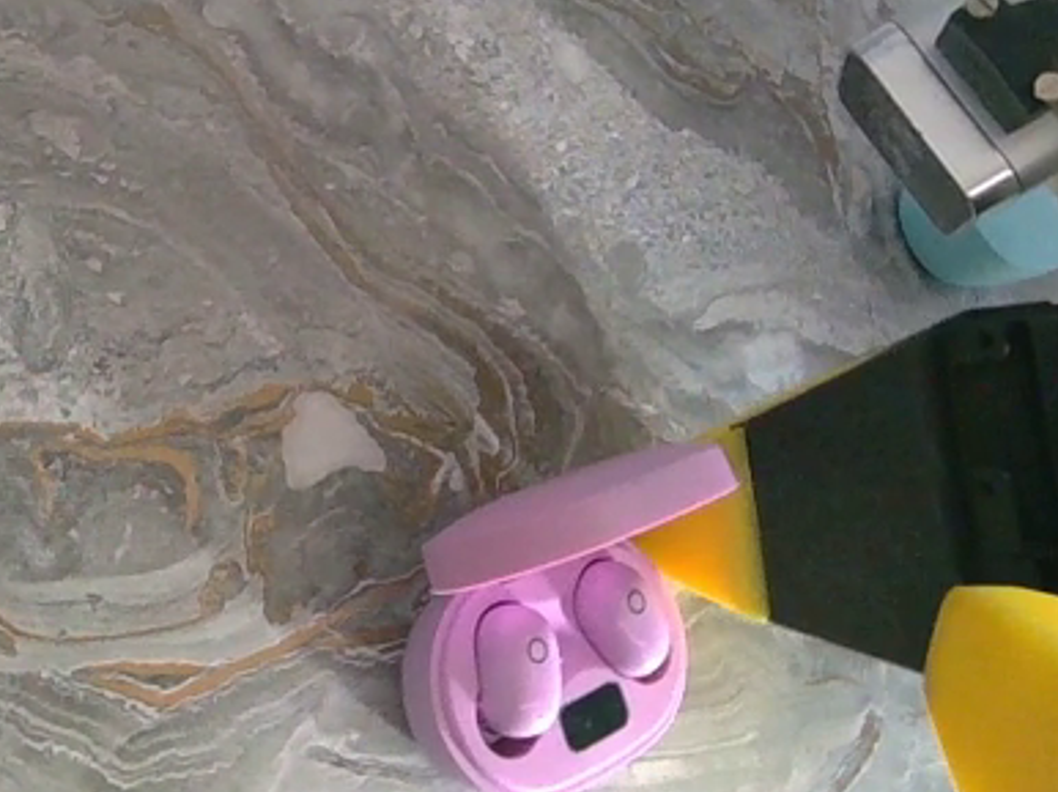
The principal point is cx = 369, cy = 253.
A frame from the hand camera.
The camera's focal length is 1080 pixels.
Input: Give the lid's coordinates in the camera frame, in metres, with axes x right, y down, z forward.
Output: (0.029, 0.044, 0.173)
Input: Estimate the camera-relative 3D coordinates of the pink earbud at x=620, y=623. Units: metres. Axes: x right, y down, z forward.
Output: (0.046, 0.067, 0.195)
